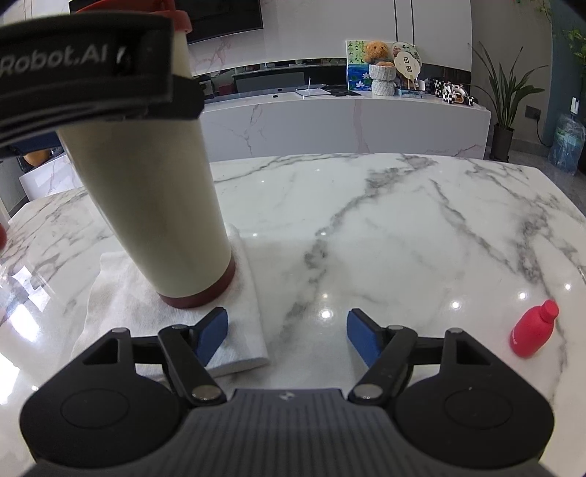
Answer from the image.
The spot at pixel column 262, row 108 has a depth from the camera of 1.114 m.
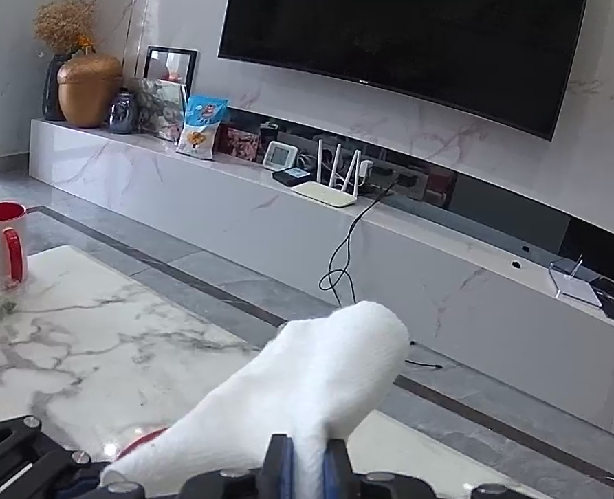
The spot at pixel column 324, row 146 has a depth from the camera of 1.688 m.
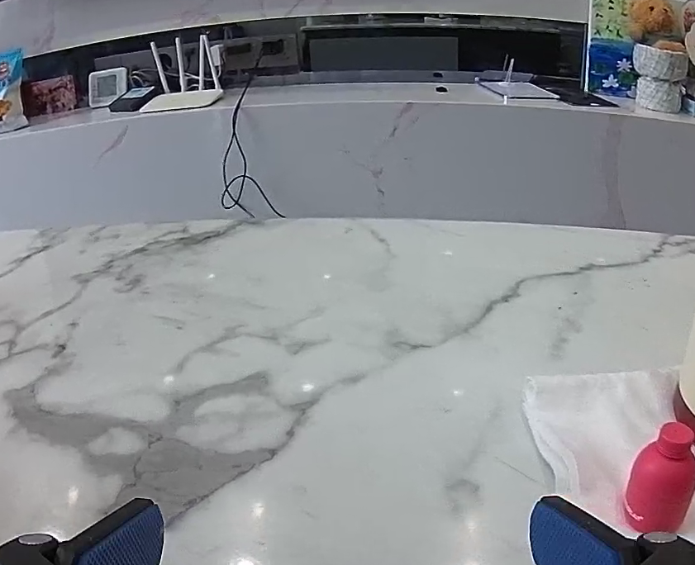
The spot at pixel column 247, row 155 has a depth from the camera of 1.344 m.
